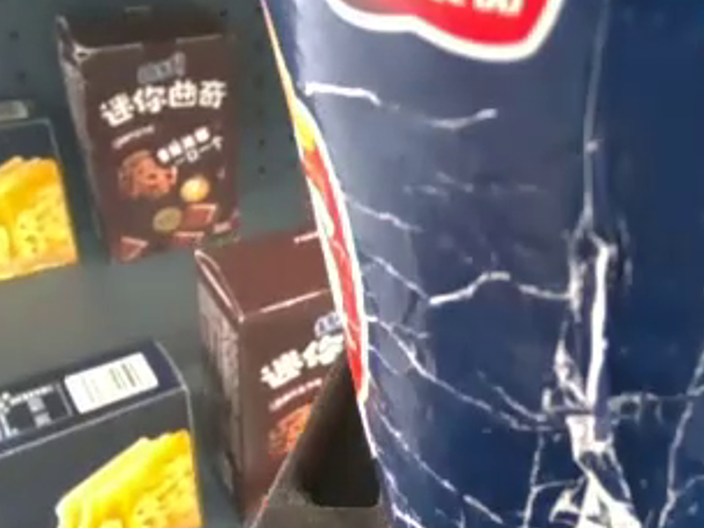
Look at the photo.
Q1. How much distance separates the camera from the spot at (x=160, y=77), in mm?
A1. 457 millimeters

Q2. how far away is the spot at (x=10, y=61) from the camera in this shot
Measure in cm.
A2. 46.0 centimeters

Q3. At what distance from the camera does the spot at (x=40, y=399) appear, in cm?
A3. 29.4 centimeters

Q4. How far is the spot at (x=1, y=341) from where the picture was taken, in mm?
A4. 458 millimeters

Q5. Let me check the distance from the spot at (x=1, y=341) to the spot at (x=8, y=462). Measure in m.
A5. 0.194 meters

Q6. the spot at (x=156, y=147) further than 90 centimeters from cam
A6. Nope

